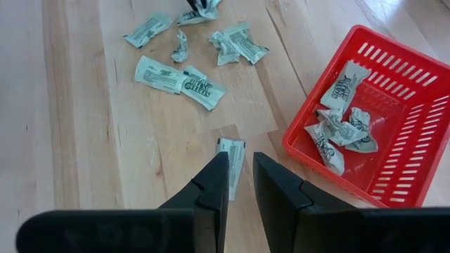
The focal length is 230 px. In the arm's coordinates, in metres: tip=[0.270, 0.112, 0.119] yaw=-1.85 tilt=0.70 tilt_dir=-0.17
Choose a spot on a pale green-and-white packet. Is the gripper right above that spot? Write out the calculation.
Pale green-and-white packet: pixel (163, 77)
Spot straight below the gripper: (246, 186)
Error right in the image: about -0.094 m
Error up in the image: about 0.125 m
Image right, in the arm's axes = (cos(yaw), sin(yaw)) = (cos(-1.85), sin(-1.85)) = (-0.276, -0.961)
Image up, in the arm's axes = (-sin(yaw), cos(yaw)) = (0.961, -0.276)
Move = error right * image right + error up * image up = -0.094 * (-0.276, -0.961) + 0.125 * (0.961, -0.276) = (0.146, 0.056) m
Goal = tip + move = (0.270, 0.112) + (0.146, 0.056) = (0.416, 0.168) m
Distance to move = sqrt(0.146^2 + 0.056^2) = 0.156 m
Lined up (within 0.02 m)? 0.156 >= 0.02, so no
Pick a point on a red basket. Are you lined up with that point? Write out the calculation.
Red basket: pixel (403, 92)
Spot straight below the gripper: (246, 186)
Error right in the image: about 0.173 m
Error up in the image: about 0.096 m
Image right, in the arm's axes = (cos(yaw), sin(yaw)) = (cos(-1.85), sin(-1.85)) = (-0.276, -0.961)
Image up, in the arm's axes = (-sin(yaw), cos(yaw)) = (0.961, -0.276)
Move = error right * image right + error up * image up = 0.173 * (-0.276, -0.961) + 0.096 * (0.961, -0.276) = (0.045, -0.193) m
Goal = tip + move = (0.270, 0.112) + (0.045, -0.193) = (0.315, -0.081) m
Distance to move = sqrt(0.045^2 + (-0.193)^2) = 0.198 m
Lined up (within 0.02 m)? 0.198 >= 0.02, so no
